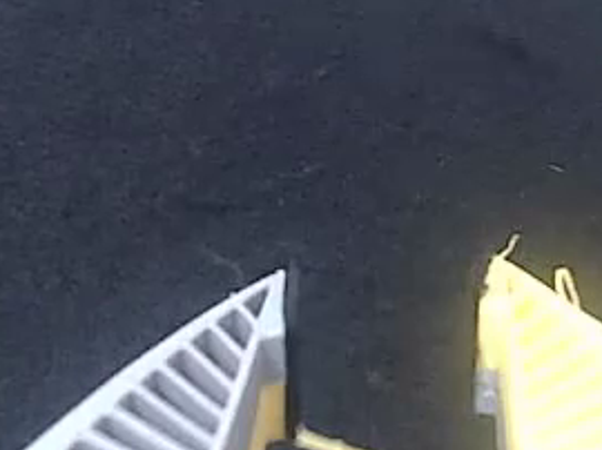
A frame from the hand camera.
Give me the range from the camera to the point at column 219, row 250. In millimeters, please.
251mm.
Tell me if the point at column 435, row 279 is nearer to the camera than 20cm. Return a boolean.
False
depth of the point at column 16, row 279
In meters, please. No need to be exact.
0.24m.
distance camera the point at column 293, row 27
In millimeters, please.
306mm.
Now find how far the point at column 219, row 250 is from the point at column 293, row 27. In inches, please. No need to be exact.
3in.
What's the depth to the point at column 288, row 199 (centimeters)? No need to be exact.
26cm.
